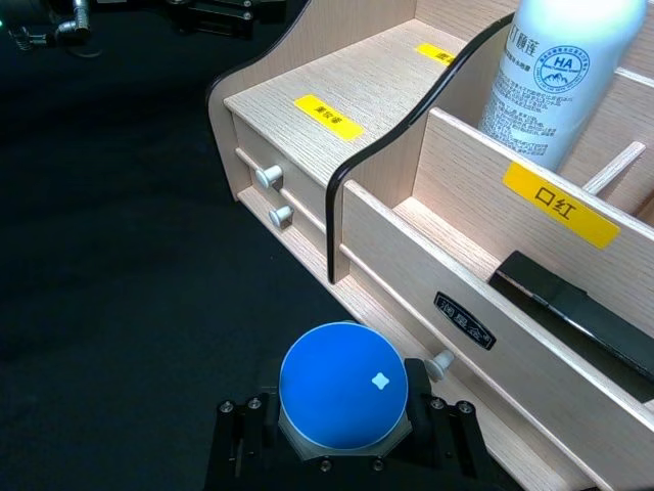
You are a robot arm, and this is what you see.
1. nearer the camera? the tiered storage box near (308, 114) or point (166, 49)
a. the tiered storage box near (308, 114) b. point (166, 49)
a
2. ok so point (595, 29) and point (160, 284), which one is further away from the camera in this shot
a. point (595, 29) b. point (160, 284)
b
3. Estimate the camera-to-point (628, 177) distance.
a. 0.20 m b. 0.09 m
a
